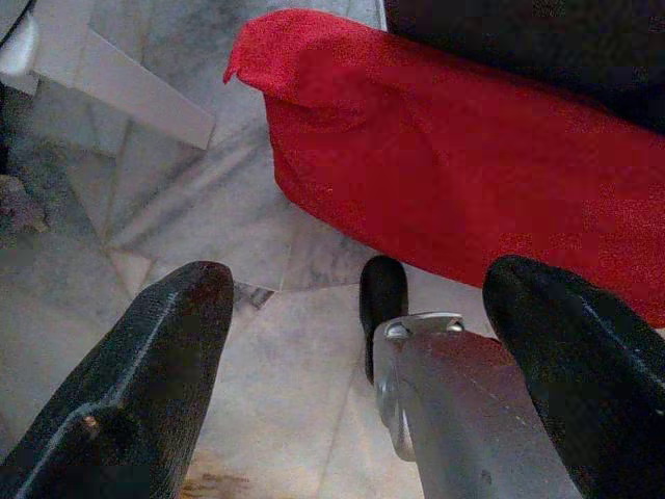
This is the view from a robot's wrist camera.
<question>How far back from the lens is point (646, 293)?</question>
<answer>37.8 cm or so.</answer>
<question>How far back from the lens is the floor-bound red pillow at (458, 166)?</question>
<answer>33.1 cm or so.</answer>
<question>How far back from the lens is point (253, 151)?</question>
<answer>63.5 cm or so.</answer>
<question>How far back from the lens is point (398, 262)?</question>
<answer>62.2 cm or so.</answer>
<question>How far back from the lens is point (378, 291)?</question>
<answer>59.2 cm or so.</answer>
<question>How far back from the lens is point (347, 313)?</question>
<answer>63.5 cm or so.</answer>
